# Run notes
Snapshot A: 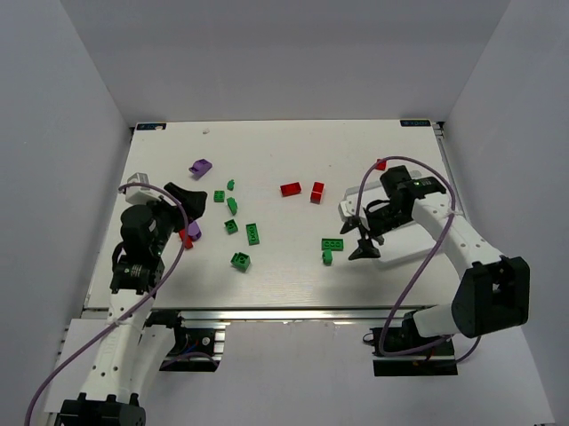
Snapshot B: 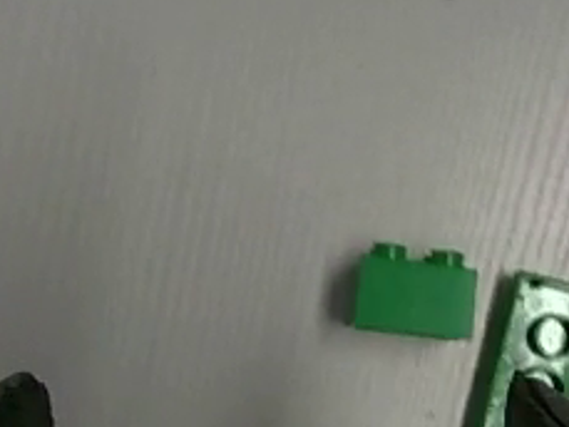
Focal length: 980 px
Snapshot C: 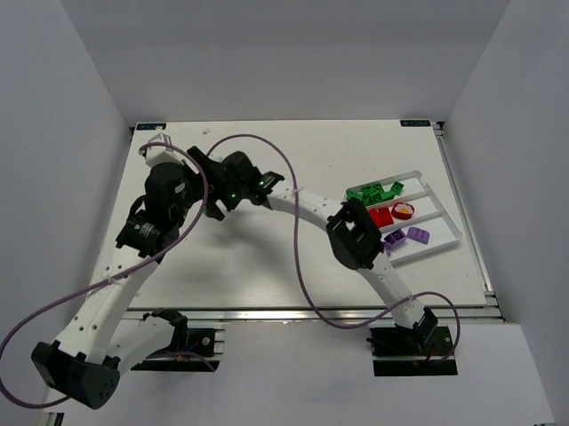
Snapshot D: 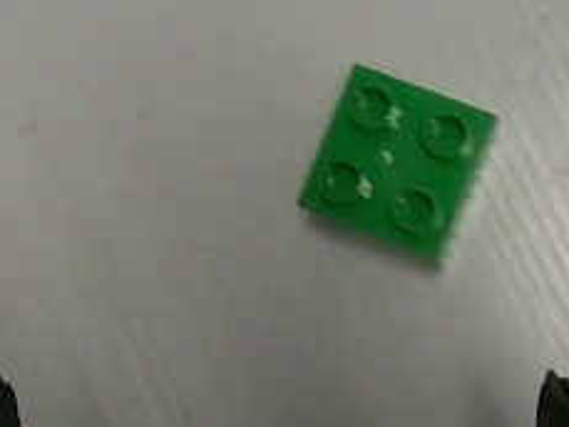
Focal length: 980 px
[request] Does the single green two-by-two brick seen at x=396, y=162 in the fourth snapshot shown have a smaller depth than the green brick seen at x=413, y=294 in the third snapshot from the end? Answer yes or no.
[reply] yes
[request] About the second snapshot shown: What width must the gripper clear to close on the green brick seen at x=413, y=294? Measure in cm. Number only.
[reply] 2.2
